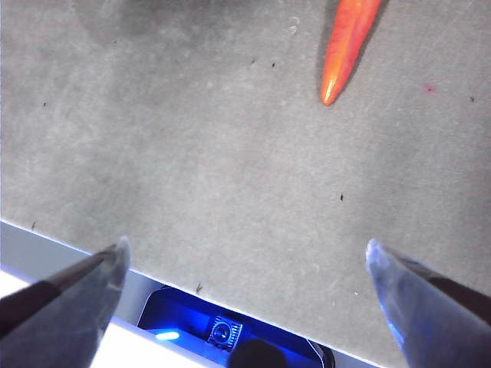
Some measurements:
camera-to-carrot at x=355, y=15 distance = 33.6 centimeters.
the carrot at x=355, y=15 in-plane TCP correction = Right 10.1 centimeters, then up 10.2 centimeters.
